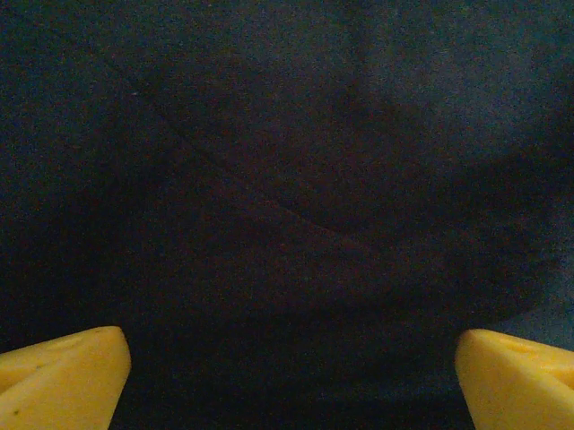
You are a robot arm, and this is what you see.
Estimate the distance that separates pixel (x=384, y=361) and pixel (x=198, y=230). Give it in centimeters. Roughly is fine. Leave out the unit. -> 8
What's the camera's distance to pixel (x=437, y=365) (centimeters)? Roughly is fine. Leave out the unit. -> 13
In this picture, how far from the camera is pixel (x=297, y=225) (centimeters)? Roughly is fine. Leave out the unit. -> 13
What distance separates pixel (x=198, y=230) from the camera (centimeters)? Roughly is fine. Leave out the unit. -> 13
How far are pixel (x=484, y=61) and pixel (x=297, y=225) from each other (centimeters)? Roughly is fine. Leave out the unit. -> 10
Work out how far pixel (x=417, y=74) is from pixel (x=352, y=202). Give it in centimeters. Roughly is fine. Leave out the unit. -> 6
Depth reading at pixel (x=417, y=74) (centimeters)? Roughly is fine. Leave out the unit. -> 14
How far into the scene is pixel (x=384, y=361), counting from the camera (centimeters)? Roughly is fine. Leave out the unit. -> 13
